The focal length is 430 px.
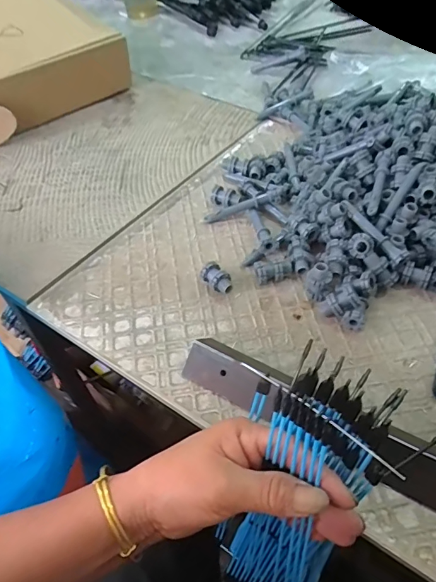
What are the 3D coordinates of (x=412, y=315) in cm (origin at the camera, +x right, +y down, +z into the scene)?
(19.4, 2.5, 42.6)

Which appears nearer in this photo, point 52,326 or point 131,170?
point 52,326

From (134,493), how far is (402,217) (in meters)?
0.38

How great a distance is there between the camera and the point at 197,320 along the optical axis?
437mm

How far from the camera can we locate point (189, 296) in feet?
1.50

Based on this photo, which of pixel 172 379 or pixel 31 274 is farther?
pixel 31 274

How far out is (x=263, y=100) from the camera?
71.9 cm

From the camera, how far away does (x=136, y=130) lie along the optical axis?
0.69 m

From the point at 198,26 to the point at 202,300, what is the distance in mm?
704

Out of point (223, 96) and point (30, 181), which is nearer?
point (30, 181)

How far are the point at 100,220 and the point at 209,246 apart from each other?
147 millimetres

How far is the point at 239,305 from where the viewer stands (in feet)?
1.47

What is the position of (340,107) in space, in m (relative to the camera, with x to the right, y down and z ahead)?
(0.173, -0.256, 0.633)

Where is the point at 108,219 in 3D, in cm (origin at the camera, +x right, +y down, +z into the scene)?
(-13.7, -8.7, 55.1)

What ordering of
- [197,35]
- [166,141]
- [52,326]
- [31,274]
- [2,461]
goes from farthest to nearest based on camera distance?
[197,35] > [166,141] > [31,274] > [52,326] > [2,461]

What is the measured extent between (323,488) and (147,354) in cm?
22.6

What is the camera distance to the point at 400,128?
0.55 meters

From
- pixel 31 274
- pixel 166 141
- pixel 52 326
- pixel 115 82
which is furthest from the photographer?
pixel 115 82

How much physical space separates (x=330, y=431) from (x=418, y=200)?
346 millimetres

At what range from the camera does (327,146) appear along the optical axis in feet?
1.90

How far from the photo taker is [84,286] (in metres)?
0.48

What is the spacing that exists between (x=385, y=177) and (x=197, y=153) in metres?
0.27

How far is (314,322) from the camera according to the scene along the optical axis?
0.43m
